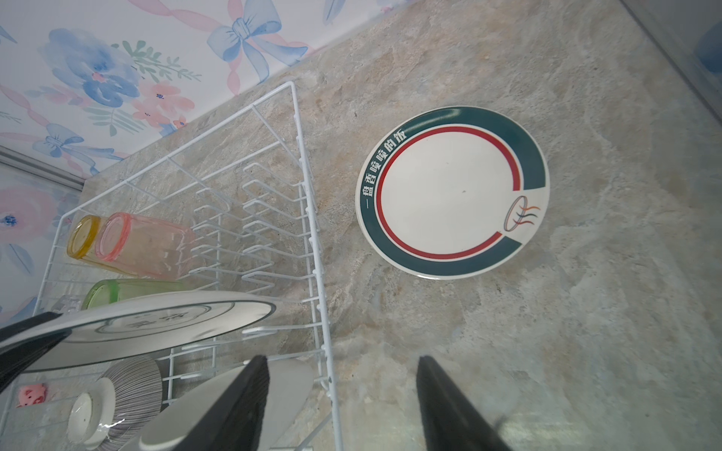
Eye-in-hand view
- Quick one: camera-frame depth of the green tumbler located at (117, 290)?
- approx. 294 mm
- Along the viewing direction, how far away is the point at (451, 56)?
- approx. 338 mm
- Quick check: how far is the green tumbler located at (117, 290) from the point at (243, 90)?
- approx. 422 mm
